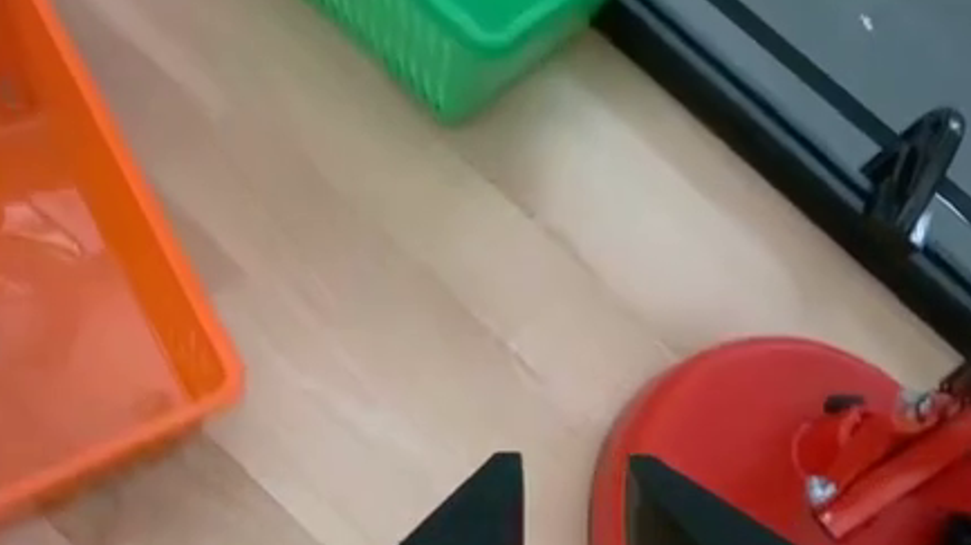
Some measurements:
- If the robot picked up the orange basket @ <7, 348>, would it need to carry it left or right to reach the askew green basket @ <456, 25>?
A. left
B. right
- B.
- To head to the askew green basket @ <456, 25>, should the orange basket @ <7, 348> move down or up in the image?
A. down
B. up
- B.
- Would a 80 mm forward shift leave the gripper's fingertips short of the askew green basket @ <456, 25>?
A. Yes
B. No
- A.
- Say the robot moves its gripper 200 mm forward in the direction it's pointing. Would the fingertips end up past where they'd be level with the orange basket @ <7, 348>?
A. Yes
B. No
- A.
